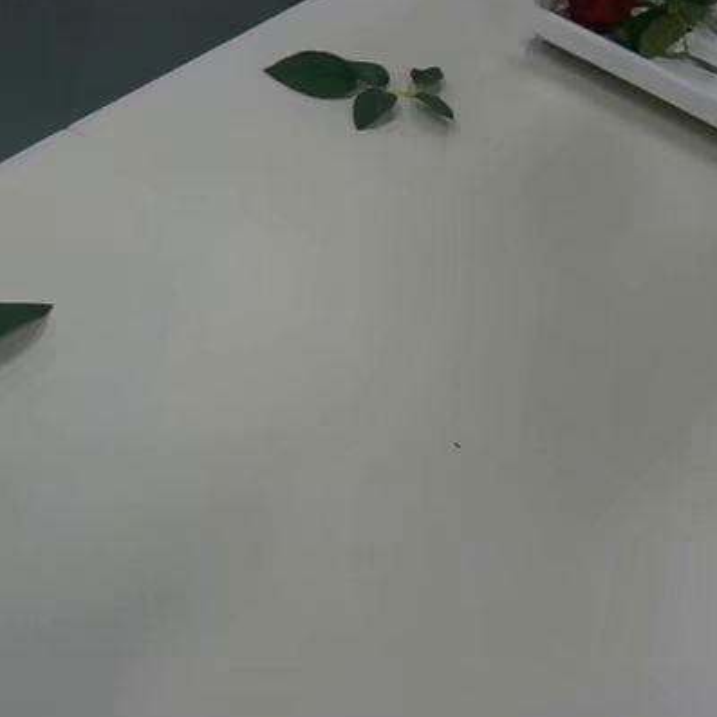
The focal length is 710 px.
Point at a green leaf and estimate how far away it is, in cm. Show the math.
Position in the image: (313, 74)
Edge pixels: (272, 65), (356, 81)
Size in pixels = sqrt((356 - 272)^2 + (81 - 65)^2) = 86 px
Real size: about 7.0 cm
Depth = focal length * real size / size in pixels = 710 * 7.0 / 86 = 57.8 cm
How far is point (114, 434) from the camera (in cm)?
38.1
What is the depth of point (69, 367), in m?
0.396
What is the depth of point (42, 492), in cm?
35.5
